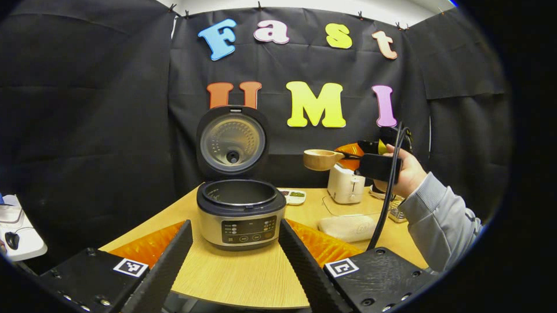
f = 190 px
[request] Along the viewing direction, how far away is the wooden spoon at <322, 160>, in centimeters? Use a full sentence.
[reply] The z-distance from the camera to the wooden spoon at <322, 160> is 41.8cm.
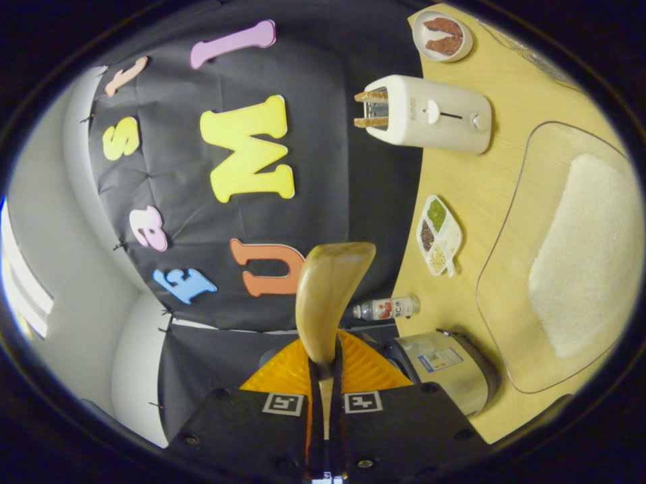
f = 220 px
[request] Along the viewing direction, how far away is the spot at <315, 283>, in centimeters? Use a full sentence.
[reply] The z-distance from the camera to the spot at <315, 283> is 9.0cm.
